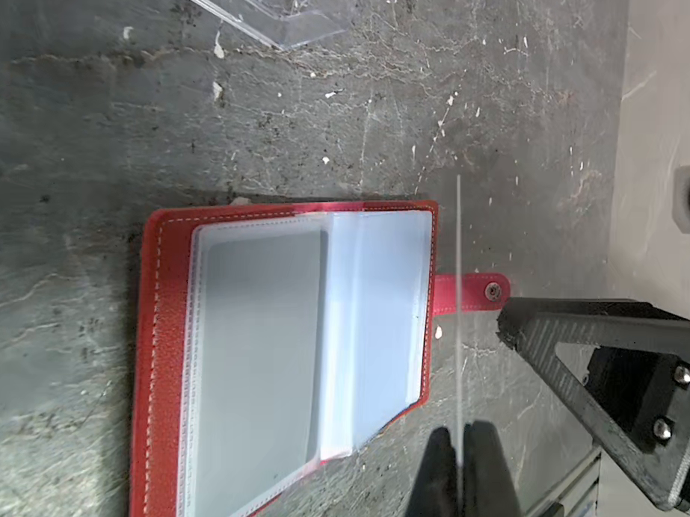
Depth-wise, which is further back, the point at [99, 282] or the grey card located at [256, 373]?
the grey card located at [256, 373]

